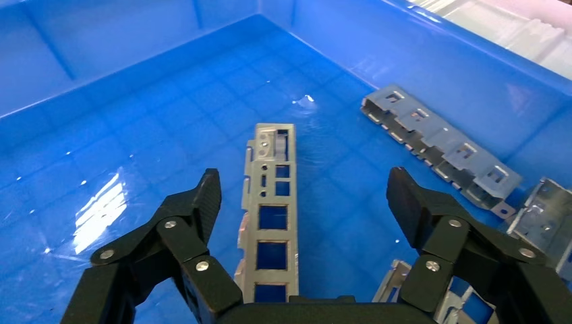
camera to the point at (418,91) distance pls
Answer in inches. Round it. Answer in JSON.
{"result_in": 9}
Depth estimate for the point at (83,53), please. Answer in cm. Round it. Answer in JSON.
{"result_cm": 24}
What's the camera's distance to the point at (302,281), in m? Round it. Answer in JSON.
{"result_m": 0.17}
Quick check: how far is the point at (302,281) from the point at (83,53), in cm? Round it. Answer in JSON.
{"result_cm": 25}
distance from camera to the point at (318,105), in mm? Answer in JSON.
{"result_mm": 250}
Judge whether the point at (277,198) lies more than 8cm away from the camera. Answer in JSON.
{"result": true}
